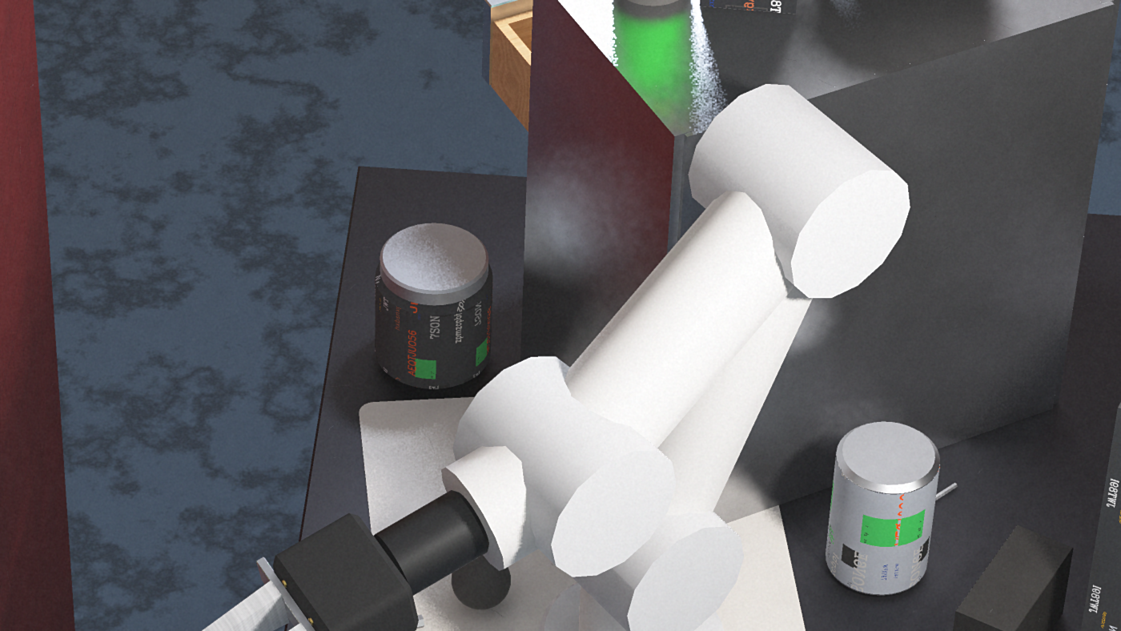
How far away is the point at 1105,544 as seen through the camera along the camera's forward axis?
9.184ft

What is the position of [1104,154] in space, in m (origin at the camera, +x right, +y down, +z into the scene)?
(0.592, -0.175, 4.439)

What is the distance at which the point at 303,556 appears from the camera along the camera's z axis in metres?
2.595

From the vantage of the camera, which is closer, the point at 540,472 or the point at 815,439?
the point at 540,472

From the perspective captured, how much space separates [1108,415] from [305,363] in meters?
1.241

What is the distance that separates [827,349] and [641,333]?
1.091 feet

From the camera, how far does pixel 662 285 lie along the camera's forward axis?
264.4 cm

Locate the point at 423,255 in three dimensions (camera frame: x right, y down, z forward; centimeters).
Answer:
(-10.2, -4.5, 306.3)

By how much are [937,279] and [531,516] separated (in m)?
0.474

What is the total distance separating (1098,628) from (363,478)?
0.559 m

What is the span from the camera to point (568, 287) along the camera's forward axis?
9.747 ft

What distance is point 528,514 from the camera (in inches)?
102.46

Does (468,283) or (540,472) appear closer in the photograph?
(540,472)

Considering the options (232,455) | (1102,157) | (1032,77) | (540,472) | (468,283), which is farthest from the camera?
(1102,157)

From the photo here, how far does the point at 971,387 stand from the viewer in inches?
119.74

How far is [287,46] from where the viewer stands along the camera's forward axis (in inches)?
178.63

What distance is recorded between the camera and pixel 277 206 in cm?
432.9

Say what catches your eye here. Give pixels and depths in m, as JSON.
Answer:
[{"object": "ball", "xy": [480, 584], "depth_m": 2.897}, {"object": "can", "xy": [881, 508], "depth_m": 2.887}]
